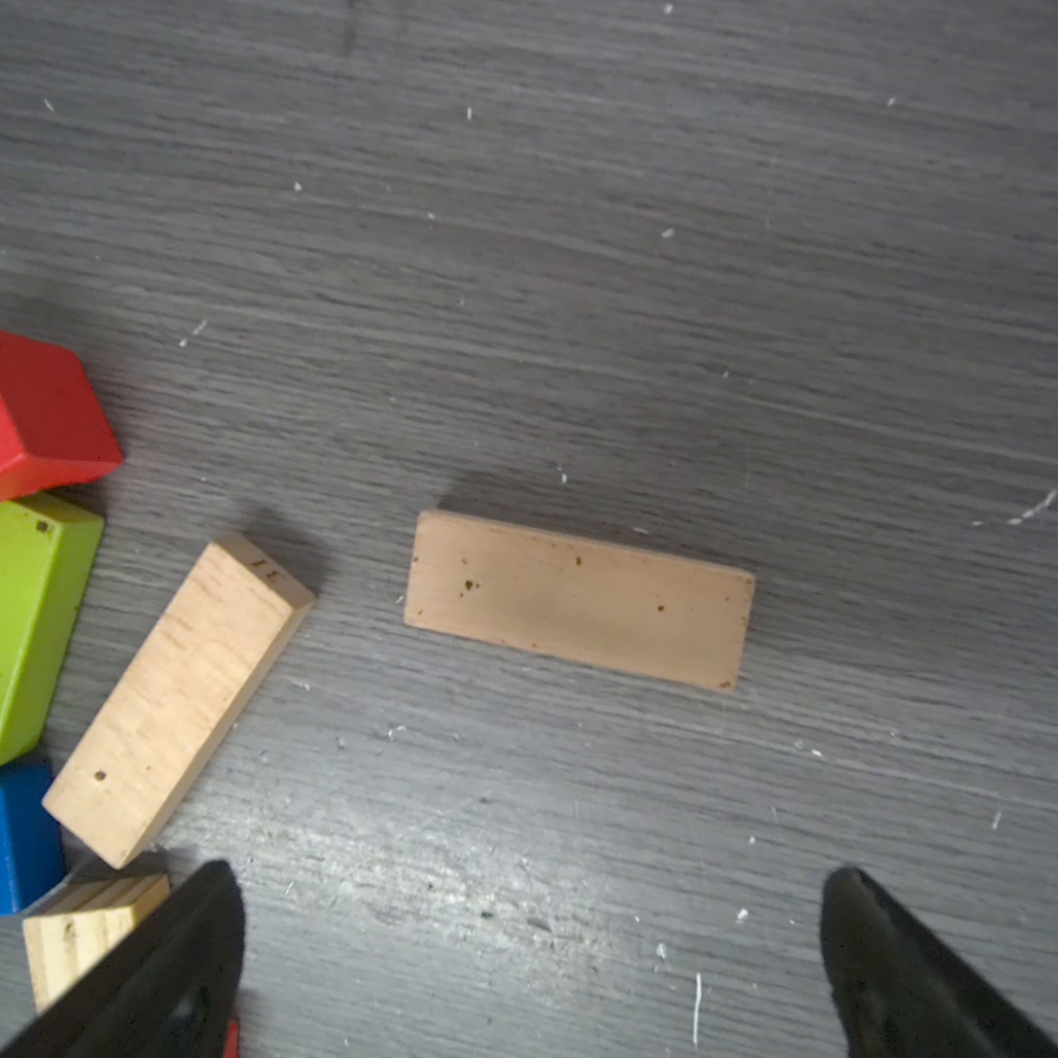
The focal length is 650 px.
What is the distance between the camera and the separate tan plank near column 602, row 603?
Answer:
About 5.5 inches.
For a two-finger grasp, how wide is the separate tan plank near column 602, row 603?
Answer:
About 1.0 inches.
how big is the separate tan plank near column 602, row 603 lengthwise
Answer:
About 2.9 inches.
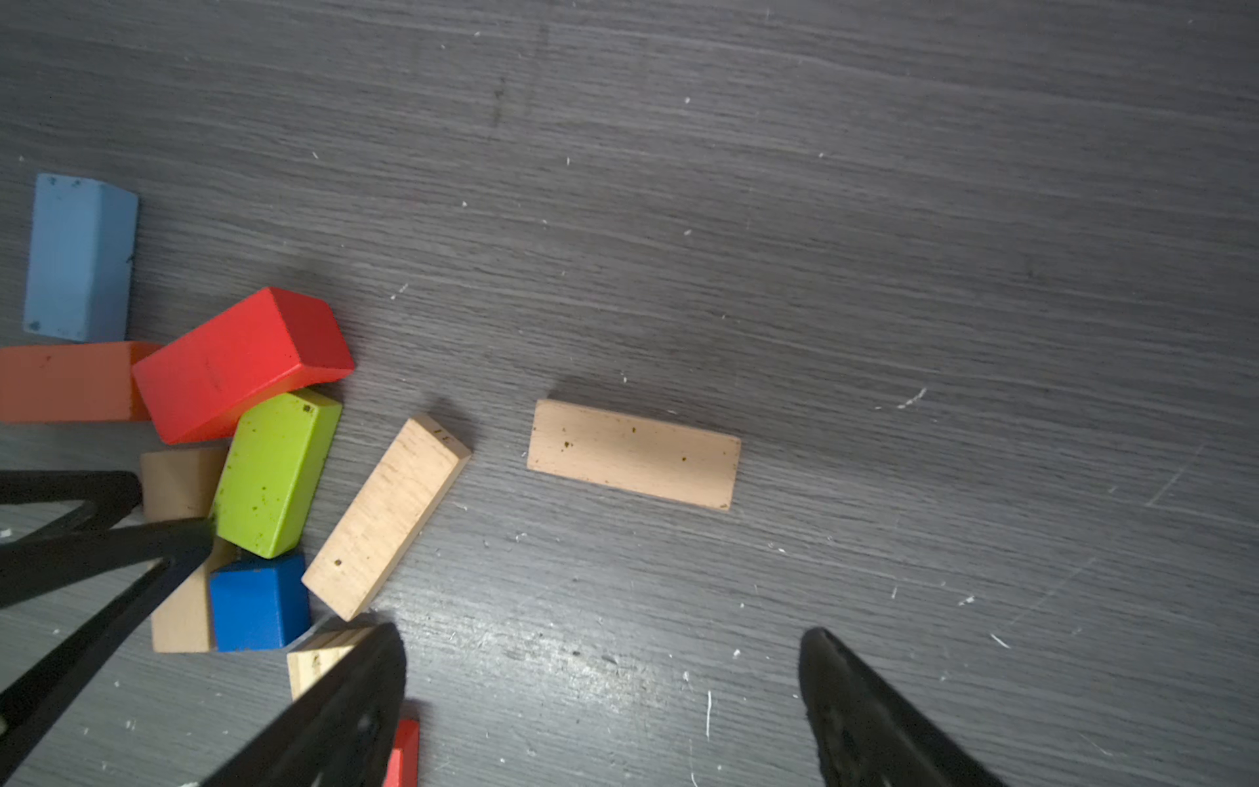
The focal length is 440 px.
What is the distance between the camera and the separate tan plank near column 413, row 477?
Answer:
About 6.5 inches.
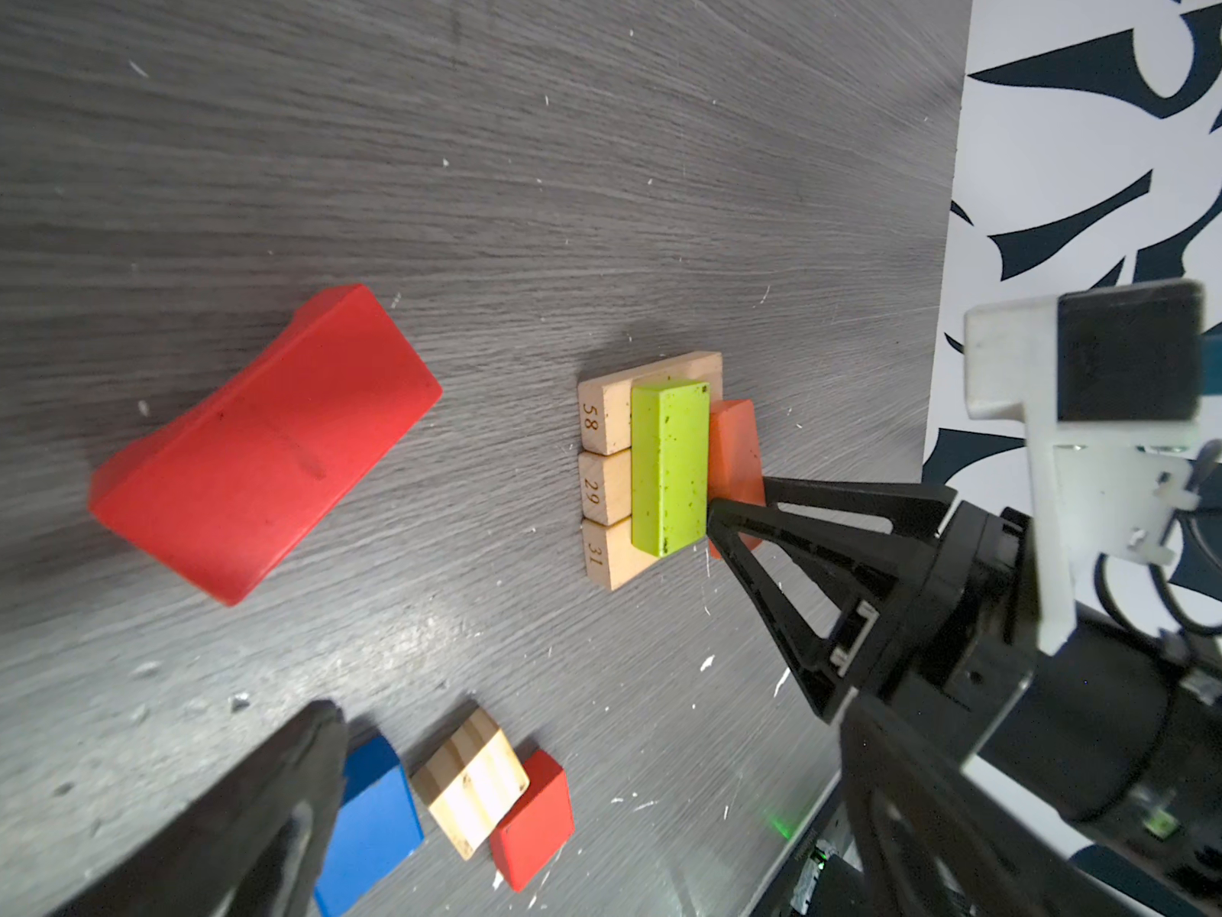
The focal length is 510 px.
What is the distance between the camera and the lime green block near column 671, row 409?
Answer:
About 7.3 inches.
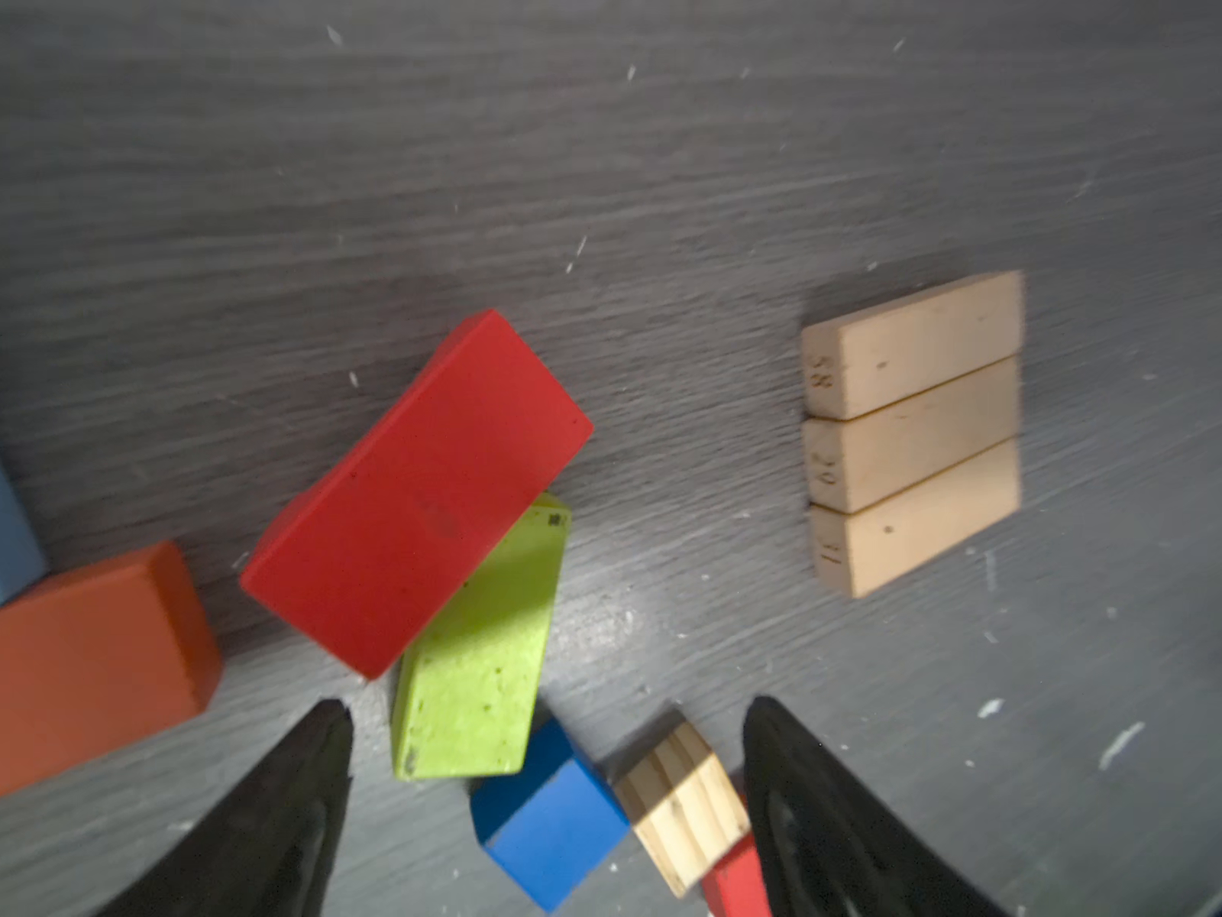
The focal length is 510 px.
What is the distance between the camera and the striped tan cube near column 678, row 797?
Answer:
About 5.5 inches.
